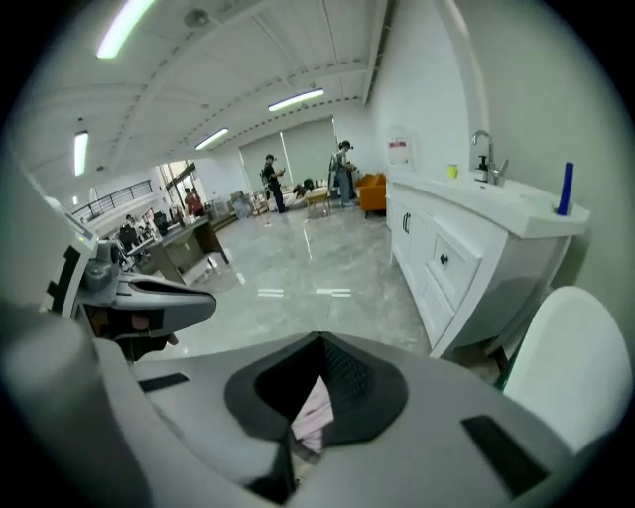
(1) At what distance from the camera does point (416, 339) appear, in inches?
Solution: Approx. 28.4 in.
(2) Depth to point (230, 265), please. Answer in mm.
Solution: Approx. 2011 mm.
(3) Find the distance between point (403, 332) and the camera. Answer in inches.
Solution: Approx. 30.8 in.
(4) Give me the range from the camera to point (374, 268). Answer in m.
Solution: Approx. 1.357 m.
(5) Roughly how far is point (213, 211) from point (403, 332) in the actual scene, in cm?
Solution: Approx. 667.6 cm.
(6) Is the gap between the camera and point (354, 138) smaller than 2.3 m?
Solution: Nope.
